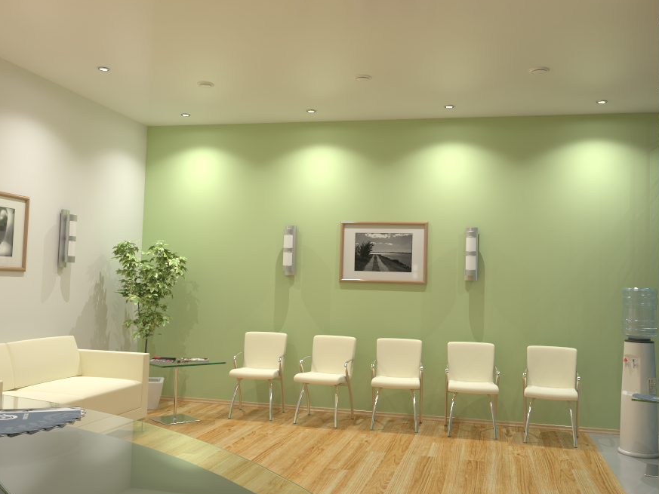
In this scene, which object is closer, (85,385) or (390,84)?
(85,385)

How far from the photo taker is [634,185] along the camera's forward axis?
6.96 metres

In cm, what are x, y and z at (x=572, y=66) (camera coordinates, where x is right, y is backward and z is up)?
(205, -563, 152)

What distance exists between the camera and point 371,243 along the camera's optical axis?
759 cm

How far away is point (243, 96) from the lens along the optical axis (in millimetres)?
6890

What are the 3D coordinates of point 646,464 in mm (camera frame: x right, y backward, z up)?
(2698, -5678, -1856)

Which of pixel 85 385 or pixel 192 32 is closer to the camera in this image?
pixel 192 32

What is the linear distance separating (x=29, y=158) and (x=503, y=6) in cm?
443

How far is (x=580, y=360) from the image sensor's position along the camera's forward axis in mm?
6985

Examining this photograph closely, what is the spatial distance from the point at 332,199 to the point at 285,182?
61 centimetres

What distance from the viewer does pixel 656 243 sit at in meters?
6.87

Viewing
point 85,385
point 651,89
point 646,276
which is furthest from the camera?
point 646,276

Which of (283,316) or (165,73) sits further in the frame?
(283,316)

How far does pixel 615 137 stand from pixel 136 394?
5482 millimetres

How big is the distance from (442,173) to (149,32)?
11.8 feet

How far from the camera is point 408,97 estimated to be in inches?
264

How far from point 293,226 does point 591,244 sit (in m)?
3.28

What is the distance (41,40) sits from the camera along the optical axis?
5.43m

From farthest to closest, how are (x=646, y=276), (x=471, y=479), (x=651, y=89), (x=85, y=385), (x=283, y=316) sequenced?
1. (x=283, y=316)
2. (x=646, y=276)
3. (x=651, y=89)
4. (x=85, y=385)
5. (x=471, y=479)

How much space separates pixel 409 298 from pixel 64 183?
12.6ft

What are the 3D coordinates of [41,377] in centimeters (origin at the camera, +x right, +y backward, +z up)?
(-251, -585, -114)

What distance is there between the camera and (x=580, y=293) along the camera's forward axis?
23.0 ft

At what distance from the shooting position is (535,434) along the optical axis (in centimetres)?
674
